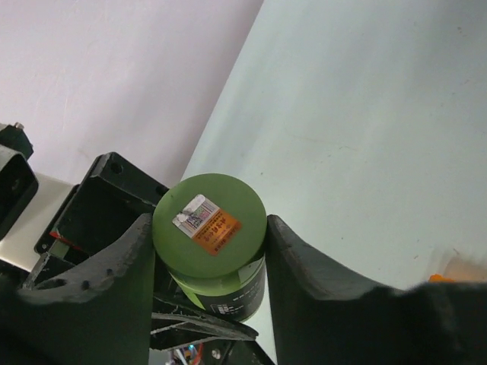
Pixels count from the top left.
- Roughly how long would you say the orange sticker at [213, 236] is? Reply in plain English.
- Best guess, 0.7 inches.
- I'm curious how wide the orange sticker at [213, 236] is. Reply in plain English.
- The orange sticker at [213, 236]: about 0.5 inches.
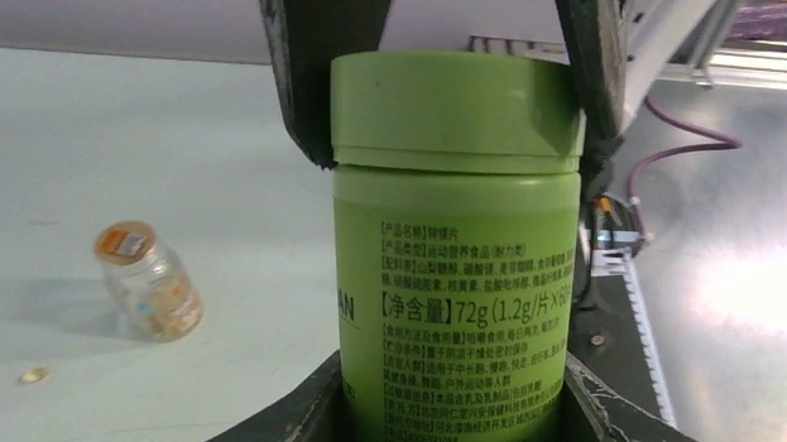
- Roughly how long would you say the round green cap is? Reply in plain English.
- Best guess, 1.7 inches.
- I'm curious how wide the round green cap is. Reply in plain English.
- The round green cap: about 0.7 inches.
